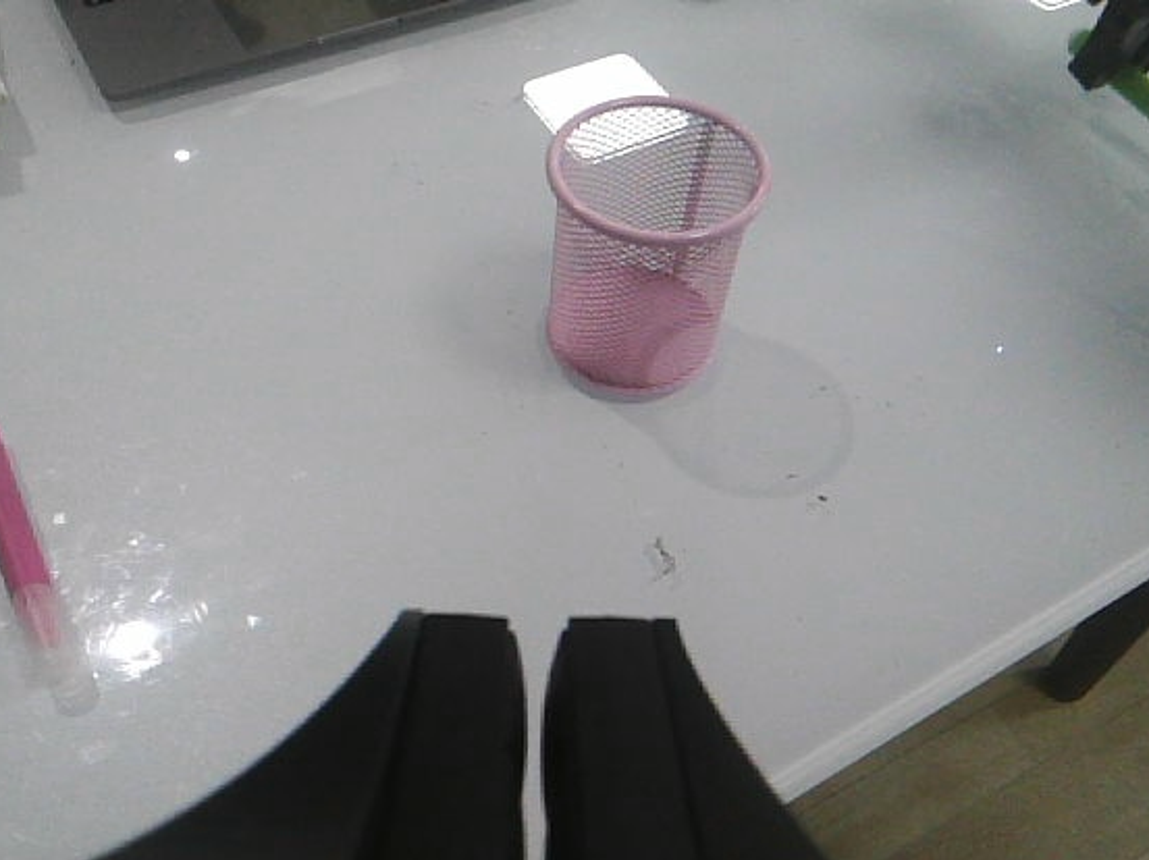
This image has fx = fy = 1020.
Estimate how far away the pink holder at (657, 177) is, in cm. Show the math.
Real size ≈ 12.5 cm
Edge pixels: (588, 381), (681, 100)
Apparent size = √((681 - 588)² + (381 - 100)²) = 296 px
Distance from the camera = focal length · real size / apparent size = 1020 · 12.5 / 296 = 43.1 cm
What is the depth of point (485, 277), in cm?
50.5
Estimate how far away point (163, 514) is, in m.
0.419
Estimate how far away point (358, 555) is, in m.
0.410
